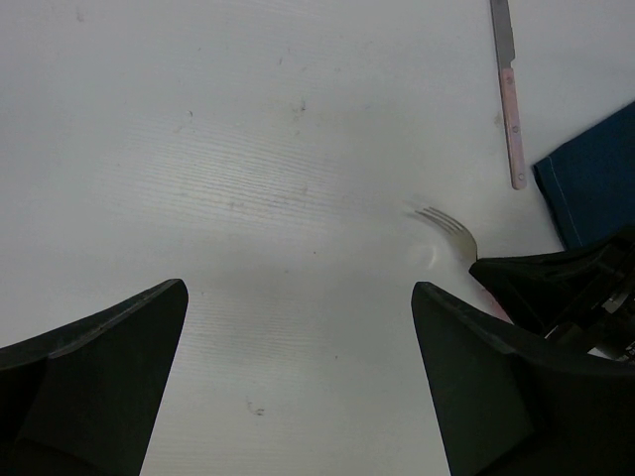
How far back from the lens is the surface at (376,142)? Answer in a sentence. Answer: Seen from the camera, the surface at (376,142) lies at a depth of 35.1 centimeters.
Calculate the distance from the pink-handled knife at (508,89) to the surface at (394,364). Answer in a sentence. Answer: The straight-line distance between the pink-handled knife at (508,89) and the surface at (394,364) is 28.3 centimeters.
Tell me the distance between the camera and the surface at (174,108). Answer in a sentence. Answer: Judging by eye, the surface at (174,108) is 32.1 centimeters from the camera.
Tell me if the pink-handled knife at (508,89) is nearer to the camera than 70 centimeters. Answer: yes
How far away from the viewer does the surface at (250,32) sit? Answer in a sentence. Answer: The z-distance from the camera to the surface at (250,32) is 32.8 centimeters.
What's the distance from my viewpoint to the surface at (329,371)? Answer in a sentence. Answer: The surface at (329,371) lies at roughly 35.7 centimeters from the camera.
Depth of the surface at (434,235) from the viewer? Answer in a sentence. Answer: The distance from the camera to the surface at (434,235) is 36.6 centimeters.
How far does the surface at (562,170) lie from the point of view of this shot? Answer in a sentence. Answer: The distance between the lens and the surface at (562,170) is 37.8 centimeters.
